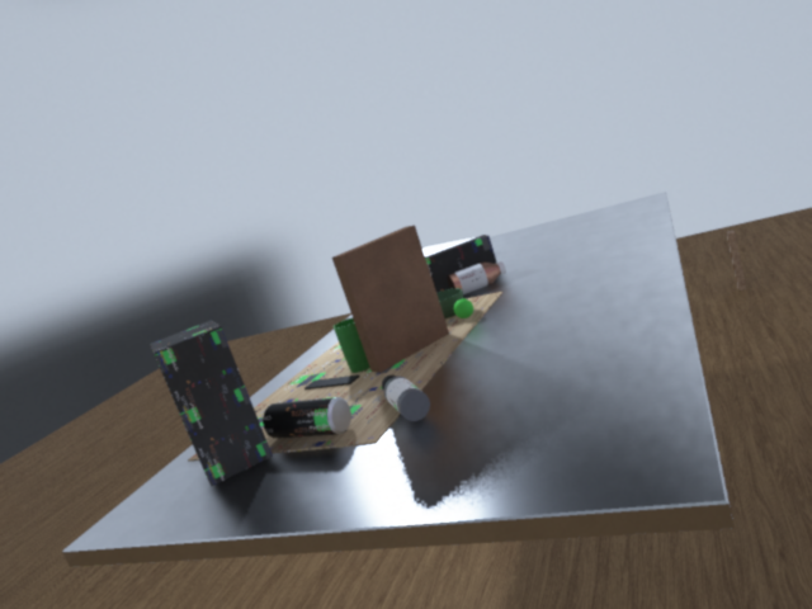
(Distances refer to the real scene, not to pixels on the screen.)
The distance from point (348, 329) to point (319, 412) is 27.3 centimetres.
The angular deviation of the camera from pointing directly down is 78 deg.
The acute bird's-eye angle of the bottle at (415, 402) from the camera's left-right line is 72 deg.
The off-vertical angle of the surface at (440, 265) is 0 deg.
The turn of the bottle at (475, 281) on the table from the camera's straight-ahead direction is 81 deg.
